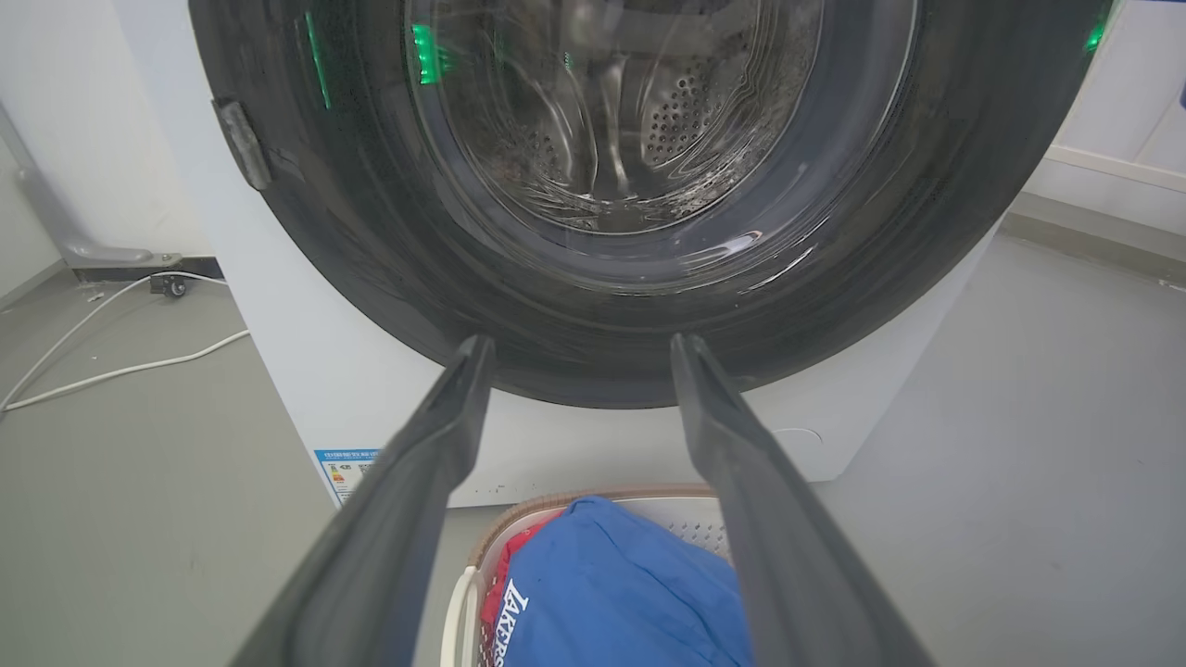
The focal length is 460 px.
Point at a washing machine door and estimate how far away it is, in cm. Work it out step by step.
Pixel: (371, 232)
Edge pixels: (268, 204), (1009, 204)
Span in the image = 1009 - 268 = 741 px
Physical span ~ 46.6 cm
Depth = focal length * physical span / span in the image = 460 * 46.6 / 741 = 28.9 cm
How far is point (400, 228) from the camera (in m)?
0.291
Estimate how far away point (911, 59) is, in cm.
27.0
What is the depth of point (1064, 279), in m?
1.073
